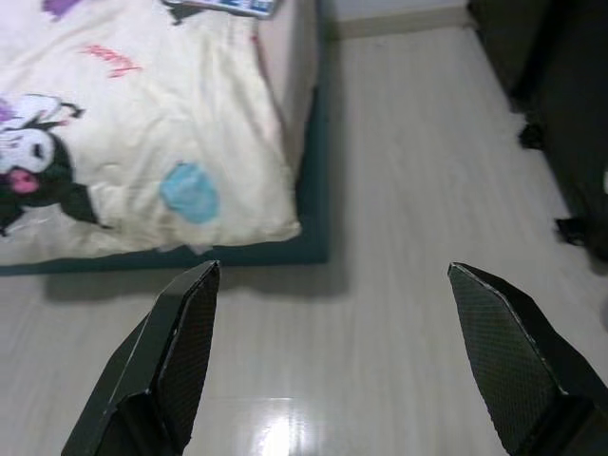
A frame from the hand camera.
(1) farther from camera: point (580, 439) or point (239, 314)? Answer in JSON.
Solution: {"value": "point (239, 314)"}
(2) What's the range from the camera to point (311, 99) (inches)? Answer in JSON.
Solution: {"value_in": 32.9}
(3) Work out how far point (161, 192) is from the camera's viewpoint. (Unit: inches) Answer in JSON.
Solution: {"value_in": 22.8}
(4) Depth to point (47, 378), please. (Unit: inches) Answer in JSON.
Solution: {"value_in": 32.9}
(5) Does point (433, 353) lie beyond 20 inches of the camera? Answer in JSON.
Solution: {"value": true}
